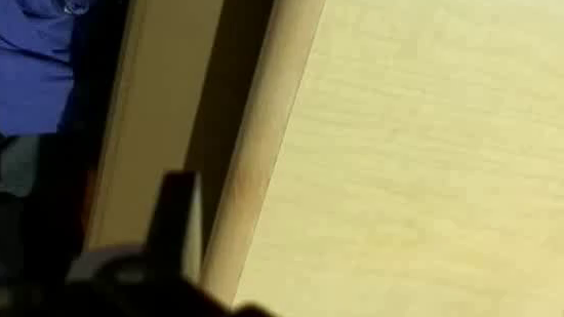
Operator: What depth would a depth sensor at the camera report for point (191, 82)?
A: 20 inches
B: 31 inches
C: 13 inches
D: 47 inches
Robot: A: 20 inches
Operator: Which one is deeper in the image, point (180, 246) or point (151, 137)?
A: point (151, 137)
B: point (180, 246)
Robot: A: point (151, 137)
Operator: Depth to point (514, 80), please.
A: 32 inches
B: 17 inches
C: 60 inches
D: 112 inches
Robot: B: 17 inches
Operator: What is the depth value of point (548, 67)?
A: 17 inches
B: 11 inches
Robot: A: 17 inches
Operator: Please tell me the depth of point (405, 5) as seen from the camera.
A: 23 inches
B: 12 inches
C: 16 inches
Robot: C: 16 inches
